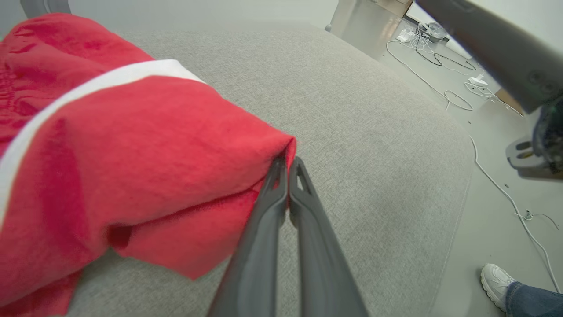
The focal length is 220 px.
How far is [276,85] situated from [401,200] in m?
0.199

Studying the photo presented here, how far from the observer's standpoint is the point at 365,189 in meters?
0.214

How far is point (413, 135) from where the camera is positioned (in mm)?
315

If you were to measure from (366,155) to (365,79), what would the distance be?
21.1cm

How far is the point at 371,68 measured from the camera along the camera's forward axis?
0.452 meters

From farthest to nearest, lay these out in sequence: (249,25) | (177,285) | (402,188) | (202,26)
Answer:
(249,25), (202,26), (402,188), (177,285)

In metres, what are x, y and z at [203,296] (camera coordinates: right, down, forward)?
(-0.044, 0.081, 0.118)

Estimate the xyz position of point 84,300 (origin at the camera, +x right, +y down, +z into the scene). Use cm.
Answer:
(-9.9, 7.5, 10.1)

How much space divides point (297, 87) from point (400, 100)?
209mm

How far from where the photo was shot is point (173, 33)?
0.303 m

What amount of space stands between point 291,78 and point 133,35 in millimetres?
213

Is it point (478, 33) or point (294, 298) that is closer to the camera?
point (478, 33)

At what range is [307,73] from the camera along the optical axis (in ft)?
1.095

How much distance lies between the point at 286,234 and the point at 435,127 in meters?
0.343

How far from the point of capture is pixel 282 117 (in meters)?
0.238

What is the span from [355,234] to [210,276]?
11.8cm

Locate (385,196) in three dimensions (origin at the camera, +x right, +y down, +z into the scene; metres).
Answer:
(0.106, 0.045, 0.219)

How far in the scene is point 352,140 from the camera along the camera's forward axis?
0.843ft

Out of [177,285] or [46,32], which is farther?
[46,32]

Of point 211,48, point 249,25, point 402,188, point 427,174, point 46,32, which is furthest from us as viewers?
point 249,25

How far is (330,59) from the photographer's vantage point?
412 mm

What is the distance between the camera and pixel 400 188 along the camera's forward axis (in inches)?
9.28

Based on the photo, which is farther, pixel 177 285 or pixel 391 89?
pixel 391 89
